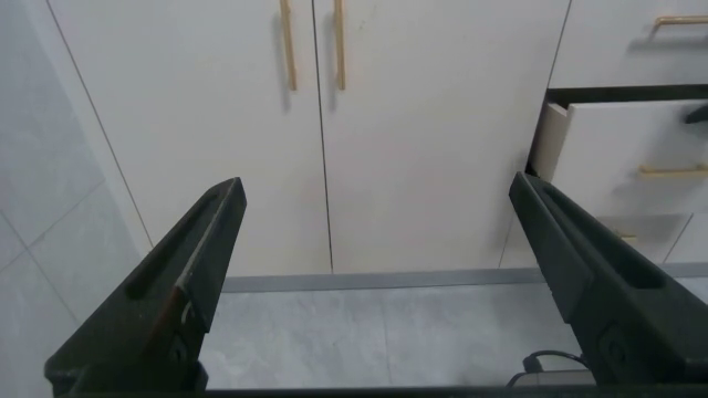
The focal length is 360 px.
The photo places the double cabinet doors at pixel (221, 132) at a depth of 0.632 meters.
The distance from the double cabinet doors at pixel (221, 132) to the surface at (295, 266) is 0.357 meters.
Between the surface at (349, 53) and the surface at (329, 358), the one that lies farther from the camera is the surface at (329, 358).
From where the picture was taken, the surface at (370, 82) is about 0.590 meters away.
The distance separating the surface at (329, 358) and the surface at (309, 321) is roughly 0.110 meters.
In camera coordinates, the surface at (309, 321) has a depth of 0.894 meters.
